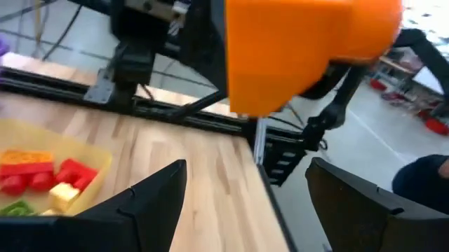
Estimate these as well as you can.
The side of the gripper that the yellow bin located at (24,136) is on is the left.
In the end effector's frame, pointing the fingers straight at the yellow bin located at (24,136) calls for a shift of 34.6 cm to the left and 8.5 cm down.
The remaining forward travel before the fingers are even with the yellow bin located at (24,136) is 24.7 cm.
